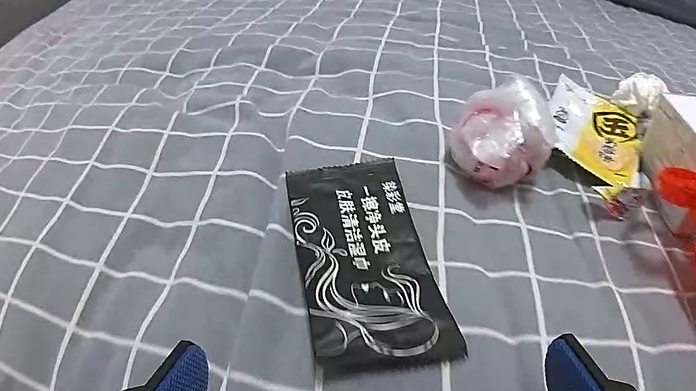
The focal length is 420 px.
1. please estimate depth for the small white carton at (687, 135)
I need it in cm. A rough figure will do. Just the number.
20
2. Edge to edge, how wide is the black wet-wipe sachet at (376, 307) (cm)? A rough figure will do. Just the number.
6
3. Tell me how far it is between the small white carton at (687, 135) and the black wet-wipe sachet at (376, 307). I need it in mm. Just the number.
215
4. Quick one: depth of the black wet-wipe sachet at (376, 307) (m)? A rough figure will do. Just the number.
0.17
